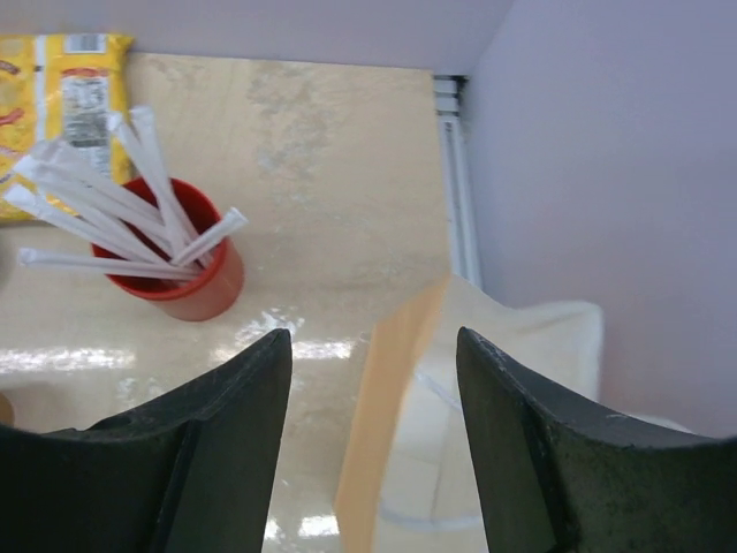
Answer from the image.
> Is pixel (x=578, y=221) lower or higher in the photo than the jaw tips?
Higher.
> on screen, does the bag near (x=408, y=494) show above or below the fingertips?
Below.
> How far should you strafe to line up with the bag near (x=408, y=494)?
3.6cm to the right.
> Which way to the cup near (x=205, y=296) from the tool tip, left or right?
Left.
